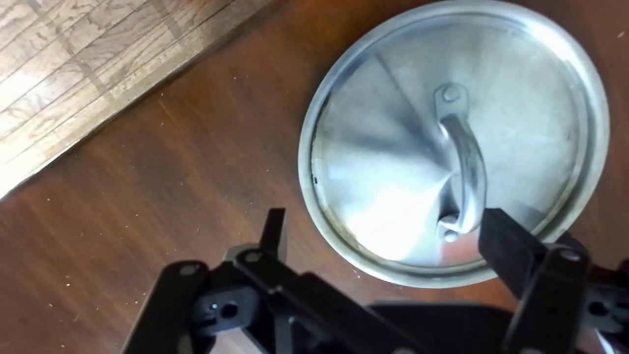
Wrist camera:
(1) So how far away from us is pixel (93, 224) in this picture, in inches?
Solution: Roughly 10.7 inches.
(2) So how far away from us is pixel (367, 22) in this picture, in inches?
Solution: Roughly 8.4 inches.
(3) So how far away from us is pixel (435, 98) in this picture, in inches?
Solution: Roughly 8.5 inches.
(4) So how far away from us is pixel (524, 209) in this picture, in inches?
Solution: Roughly 9.7 inches.
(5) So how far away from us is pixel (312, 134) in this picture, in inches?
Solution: Roughly 9.2 inches.
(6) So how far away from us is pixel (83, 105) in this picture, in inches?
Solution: Roughly 42.0 inches.
